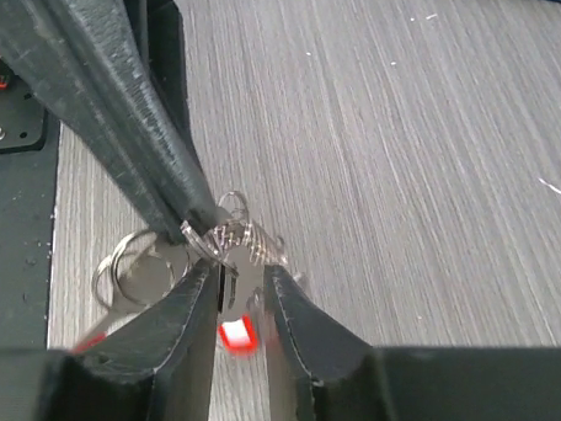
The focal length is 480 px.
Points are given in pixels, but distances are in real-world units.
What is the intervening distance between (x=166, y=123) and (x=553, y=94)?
0.39m

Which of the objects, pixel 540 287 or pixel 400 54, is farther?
pixel 400 54

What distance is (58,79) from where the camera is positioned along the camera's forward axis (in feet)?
0.33

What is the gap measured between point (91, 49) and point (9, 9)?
0.02 meters

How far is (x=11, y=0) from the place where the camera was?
3.70 inches

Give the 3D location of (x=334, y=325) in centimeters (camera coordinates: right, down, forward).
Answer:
(1.0, 2.3, 9.5)

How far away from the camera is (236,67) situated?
1.366 feet

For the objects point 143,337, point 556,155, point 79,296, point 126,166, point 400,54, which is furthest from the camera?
point 400,54

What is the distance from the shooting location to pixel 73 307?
0.32 meters

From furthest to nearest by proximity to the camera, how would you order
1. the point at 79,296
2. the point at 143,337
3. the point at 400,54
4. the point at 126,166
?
the point at 400,54
the point at 79,296
the point at 126,166
the point at 143,337

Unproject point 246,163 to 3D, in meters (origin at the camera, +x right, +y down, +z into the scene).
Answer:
(-0.027, -0.037, 0.374)

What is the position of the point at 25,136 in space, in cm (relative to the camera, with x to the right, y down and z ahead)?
(-20.8, -6.1, 37.8)

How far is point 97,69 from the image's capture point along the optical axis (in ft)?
0.33

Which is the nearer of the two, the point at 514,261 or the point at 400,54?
the point at 514,261

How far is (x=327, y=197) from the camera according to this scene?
362mm

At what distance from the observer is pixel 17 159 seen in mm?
373

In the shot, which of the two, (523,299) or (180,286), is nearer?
(180,286)

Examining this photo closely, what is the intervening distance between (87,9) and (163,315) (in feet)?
0.21

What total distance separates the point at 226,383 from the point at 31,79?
247 mm

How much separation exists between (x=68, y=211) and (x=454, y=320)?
0.29m

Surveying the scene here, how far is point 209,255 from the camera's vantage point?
0.14 meters

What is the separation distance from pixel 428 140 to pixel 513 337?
6.12 inches

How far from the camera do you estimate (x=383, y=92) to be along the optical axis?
1.328ft
